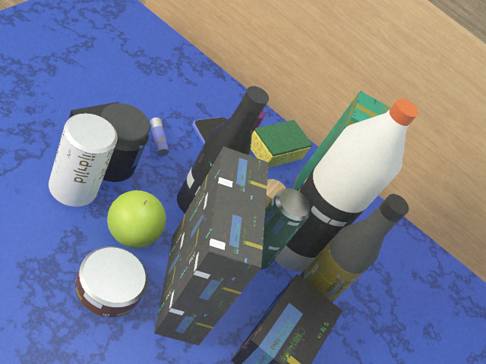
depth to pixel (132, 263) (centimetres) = 78.8
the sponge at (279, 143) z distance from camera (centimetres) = 103.3
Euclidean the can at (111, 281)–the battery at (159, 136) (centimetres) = 28.3
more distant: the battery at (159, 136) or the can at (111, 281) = battery
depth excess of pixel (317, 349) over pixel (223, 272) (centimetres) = 11.4
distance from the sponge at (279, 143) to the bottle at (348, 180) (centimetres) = 26.7
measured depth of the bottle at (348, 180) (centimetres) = 78.4
